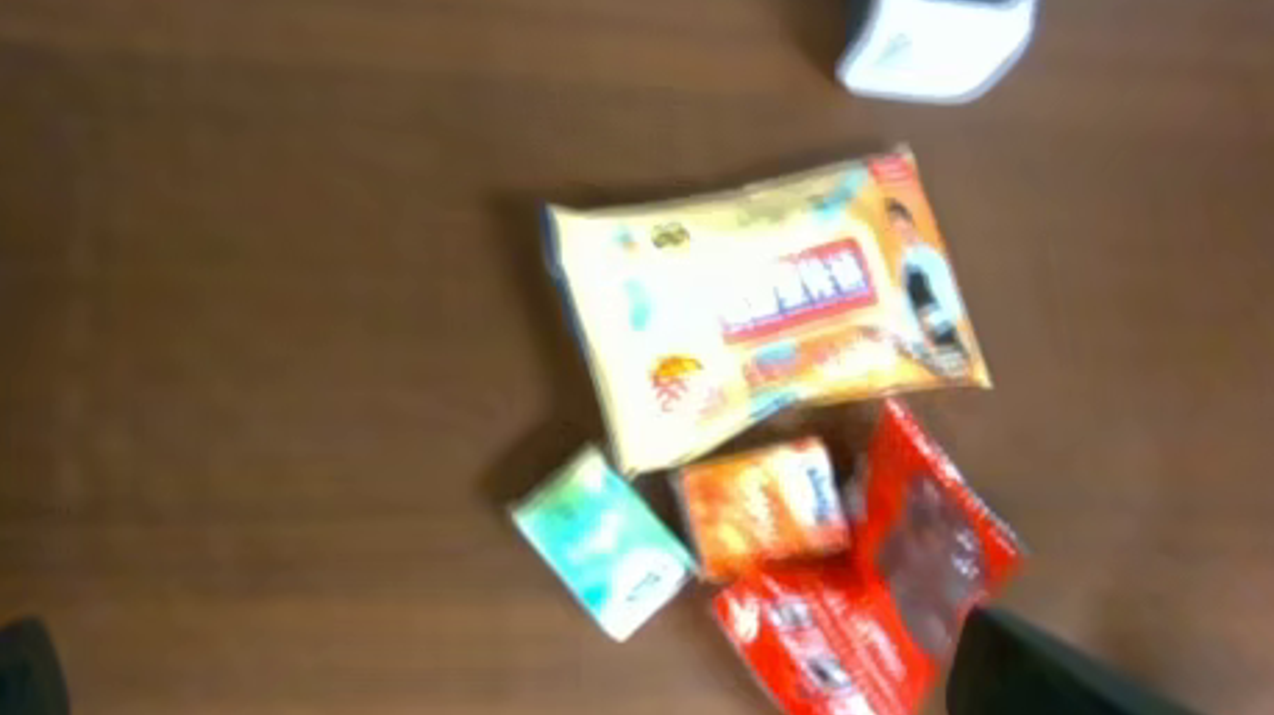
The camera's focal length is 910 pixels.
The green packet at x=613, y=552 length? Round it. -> 8 centimetres.
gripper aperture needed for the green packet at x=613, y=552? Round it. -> 5 centimetres.
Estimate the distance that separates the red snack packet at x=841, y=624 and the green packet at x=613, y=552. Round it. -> 11 centimetres.
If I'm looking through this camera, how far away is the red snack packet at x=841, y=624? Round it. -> 40 centimetres.
